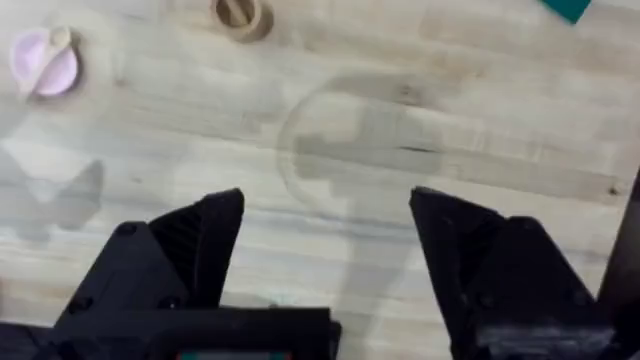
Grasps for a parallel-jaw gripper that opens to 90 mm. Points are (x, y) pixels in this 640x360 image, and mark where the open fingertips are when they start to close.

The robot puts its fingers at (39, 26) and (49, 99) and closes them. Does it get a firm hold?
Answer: Yes

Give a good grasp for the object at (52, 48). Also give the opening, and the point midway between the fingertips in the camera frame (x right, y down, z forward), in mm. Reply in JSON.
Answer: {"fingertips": [[44, 26], [52, 99]], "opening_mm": 90, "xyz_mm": [-352, -142, 464]}

